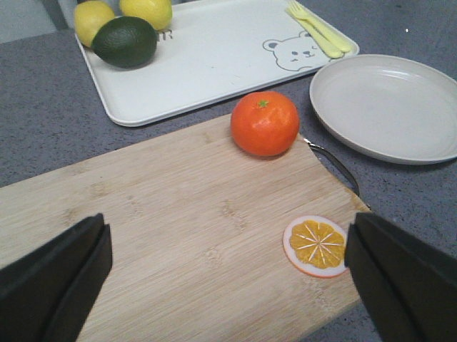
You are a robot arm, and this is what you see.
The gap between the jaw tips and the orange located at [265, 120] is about 23.7 cm.
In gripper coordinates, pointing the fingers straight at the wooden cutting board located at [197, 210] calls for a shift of 2.6 cm to the left and 8.9 cm down.
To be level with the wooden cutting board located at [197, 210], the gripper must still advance 19.1 cm.
